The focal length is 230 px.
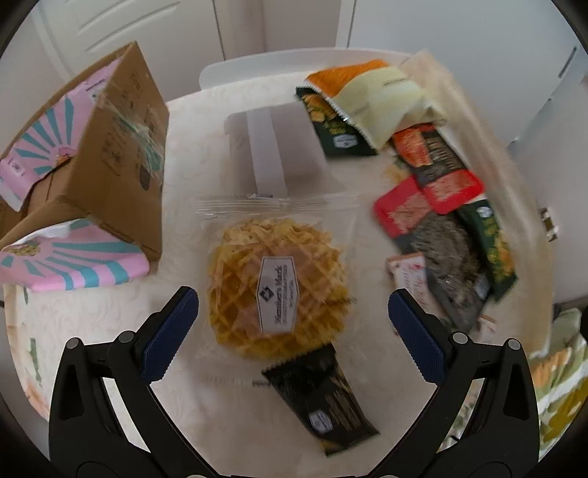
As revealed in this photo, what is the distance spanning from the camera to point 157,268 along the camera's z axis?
0.484ft

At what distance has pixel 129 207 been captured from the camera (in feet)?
0.377

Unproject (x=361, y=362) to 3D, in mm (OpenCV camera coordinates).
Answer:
(45, 92, 126)

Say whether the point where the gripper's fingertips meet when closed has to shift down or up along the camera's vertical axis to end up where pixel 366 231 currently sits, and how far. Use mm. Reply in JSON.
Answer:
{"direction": "up", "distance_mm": 30}

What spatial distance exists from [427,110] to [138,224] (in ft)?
0.867

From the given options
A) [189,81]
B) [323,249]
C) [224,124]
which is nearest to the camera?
[323,249]

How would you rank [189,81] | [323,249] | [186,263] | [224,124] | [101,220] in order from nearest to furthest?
[101,220] → [323,249] → [186,263] → [224,124] → [189,81]

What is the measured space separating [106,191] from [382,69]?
240 millimetres

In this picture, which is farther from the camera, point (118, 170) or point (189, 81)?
point (189, 81)

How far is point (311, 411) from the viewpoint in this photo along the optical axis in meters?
0.094

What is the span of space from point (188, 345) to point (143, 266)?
2.50 inches

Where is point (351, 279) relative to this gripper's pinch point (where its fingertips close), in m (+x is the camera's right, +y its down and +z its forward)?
(0.039, 0.002, 0.017)

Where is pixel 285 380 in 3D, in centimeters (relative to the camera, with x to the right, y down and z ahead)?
(-0.5, 8.3, 10.0)

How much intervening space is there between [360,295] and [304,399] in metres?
0.078

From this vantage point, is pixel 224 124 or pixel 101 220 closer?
pixel 101 220

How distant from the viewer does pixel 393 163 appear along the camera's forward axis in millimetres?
185

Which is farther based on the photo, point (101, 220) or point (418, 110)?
point (418, 110)

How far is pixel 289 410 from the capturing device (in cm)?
11.3

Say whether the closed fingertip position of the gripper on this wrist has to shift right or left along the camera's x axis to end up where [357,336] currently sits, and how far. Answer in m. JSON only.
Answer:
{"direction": "right", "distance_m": 0.042}

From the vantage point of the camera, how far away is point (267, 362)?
126mm

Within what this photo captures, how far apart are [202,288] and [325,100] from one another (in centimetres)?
19.9

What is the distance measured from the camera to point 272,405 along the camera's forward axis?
11.5 cm

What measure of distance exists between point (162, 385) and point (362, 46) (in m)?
0.423

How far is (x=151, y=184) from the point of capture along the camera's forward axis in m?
0.151

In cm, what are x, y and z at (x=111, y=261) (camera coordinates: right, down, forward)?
(-13.3, 2.7, 12.4)

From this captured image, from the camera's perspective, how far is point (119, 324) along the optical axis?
0.423 ft

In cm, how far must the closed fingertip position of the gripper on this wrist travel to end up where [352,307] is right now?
4.6
